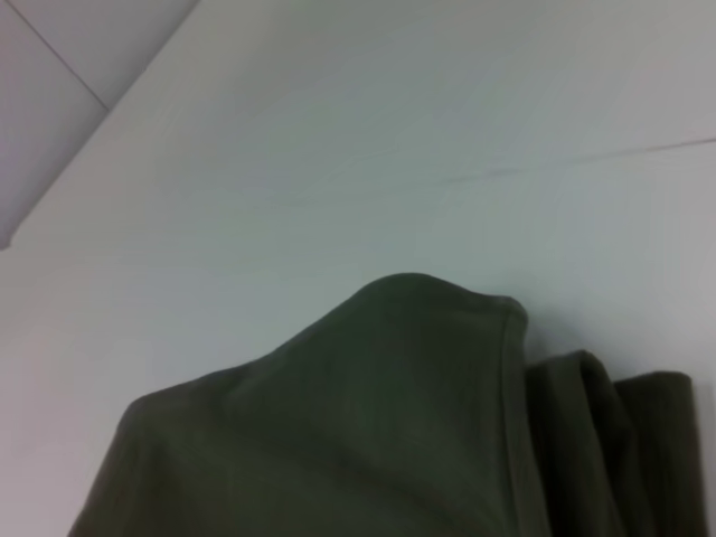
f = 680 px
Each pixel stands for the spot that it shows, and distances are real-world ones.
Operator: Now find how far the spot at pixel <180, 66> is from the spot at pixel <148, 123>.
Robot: About 11.5 cm
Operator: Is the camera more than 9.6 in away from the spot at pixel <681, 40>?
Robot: Yes
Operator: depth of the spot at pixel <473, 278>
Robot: About 33.2 cm
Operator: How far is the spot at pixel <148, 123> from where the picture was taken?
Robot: About 75.7 cm
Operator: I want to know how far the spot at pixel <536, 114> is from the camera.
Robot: About 39.5 cm
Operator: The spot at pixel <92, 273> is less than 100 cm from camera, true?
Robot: Yes
